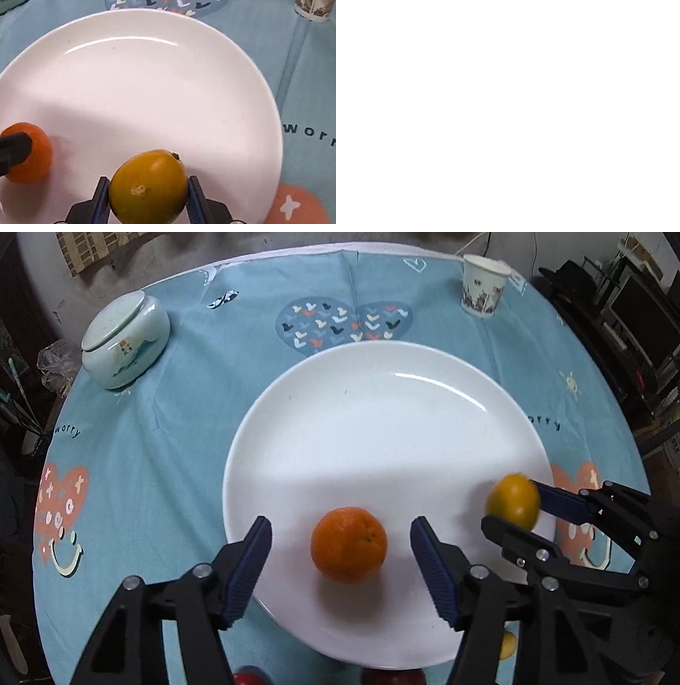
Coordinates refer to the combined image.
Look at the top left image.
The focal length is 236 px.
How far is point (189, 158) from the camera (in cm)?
16.8
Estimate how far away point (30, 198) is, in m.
0.166
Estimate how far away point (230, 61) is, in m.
0.180
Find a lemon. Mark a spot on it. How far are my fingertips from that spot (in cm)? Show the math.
Where the fingertips would meet: at (151, 188), depth ≈ 12.9 cm
Lemon: at (149, 190), depth ≈ 9.6 cm
Ahead = object depth - fingertip depth = 9.6 - 12.9 = -3.3 cm
Right of the fingertips ≈ -0.1 cm
Down from the fingertips ≈ -0.9 cm
Straight-line distance = sqrt(ahead^2 + right^2 + down^2) = sqrt((-3.3)^2 + (-0.1)^2 + (-0.9)^2) = 3.4 cm
